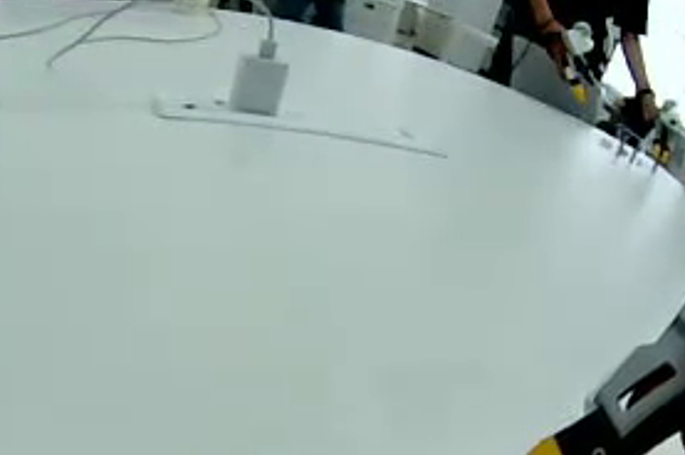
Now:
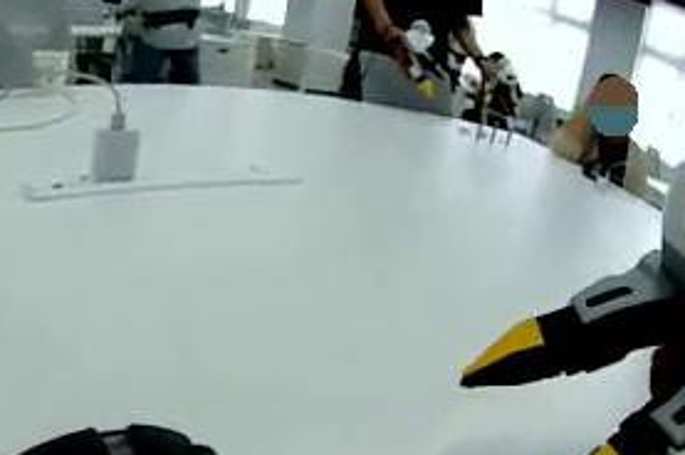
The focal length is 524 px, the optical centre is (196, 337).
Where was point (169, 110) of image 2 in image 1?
[319, 52]
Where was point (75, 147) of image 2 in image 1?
[214, 69]
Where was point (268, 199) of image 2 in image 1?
[415, 167]
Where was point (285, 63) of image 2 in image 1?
[427, 32]
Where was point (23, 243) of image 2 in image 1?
[142, 162]
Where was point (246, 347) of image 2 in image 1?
[379, 336]
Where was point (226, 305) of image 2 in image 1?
[363, 280]
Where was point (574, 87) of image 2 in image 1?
out of view
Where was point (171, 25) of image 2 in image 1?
out of view
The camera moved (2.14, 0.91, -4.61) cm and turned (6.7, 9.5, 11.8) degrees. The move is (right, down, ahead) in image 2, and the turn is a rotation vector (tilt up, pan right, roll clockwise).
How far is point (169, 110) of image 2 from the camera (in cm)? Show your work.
In image 1: (319, 52)
Lens distortion: too large to triangulate
Depth by eye ≈ 84.2 cm
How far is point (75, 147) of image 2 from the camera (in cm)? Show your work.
In image 1: (214, 69)
Lens distortion: too large to triangulate
Depth by eye ≈ 61.0 cm
